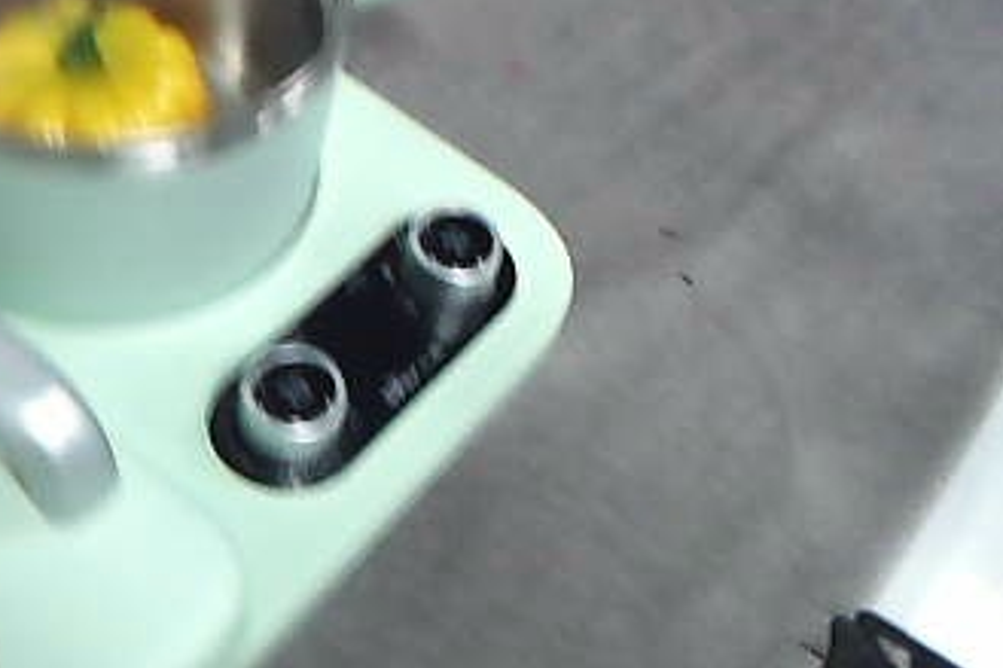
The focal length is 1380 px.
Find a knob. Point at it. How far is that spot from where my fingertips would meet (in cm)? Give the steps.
Where the fingertips would meet: at (424, 663), depth ≈ 12.3 cm
Knob: at (291, 398), depth ≈ 43.2 cm
Ahead = object depth - fingertip depth = 43.2 - 12.3 = 30.9 cm
Right of the fingertips ≈ -3.9 cm
Down from the fingertips ≈ -0.9 cm
Total distance = √(ahead² + right² + down²) = √(30.9² + (-3.9)² + (-0.9)²) = 31.2 cm
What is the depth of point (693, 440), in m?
0.533
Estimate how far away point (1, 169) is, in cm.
38.5
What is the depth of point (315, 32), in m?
0.434
